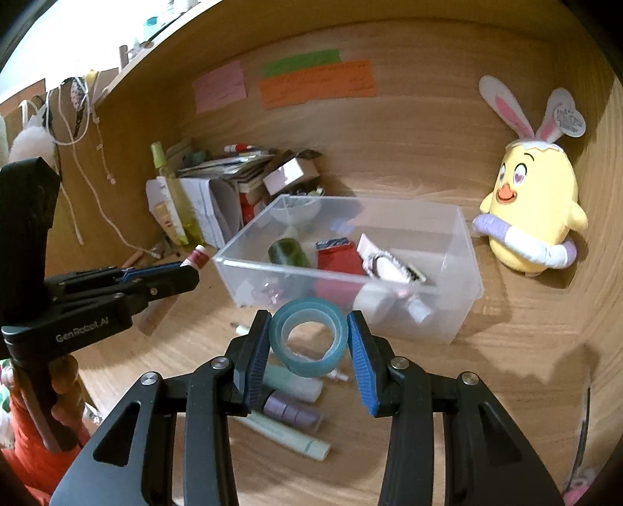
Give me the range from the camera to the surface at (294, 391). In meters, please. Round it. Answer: I'd estimate 0.18 m.
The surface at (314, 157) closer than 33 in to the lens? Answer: yes
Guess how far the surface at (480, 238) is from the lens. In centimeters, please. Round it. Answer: Somewhere near 32 cm.
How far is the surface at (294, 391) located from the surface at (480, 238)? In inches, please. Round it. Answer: About 14 in.
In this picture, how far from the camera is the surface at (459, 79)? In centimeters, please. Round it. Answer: I'd say 23 cm.
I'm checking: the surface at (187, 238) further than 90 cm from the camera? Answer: no
